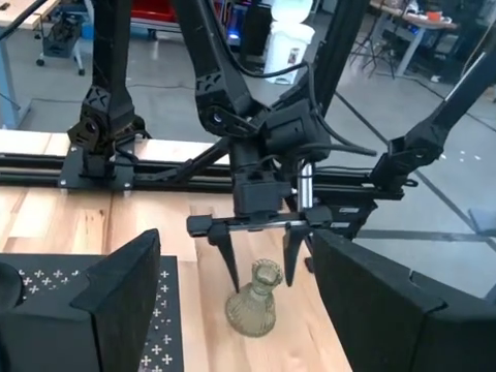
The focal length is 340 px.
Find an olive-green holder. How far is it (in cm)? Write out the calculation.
Position in the image: (252, 303)
Endpoints: (232, 293), (274, 300)
Apparent span = √((274 − 232)² + (300 − 293)²) = 43 px
True span ≈ 5.7 cm
Distance from the camera = focal length × true span ÷ apparent span = 340 × 5.7 ÷ 43 = 45.1 cm
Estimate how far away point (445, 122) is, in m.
0.608
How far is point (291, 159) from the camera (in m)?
0.418
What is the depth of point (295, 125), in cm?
40.1
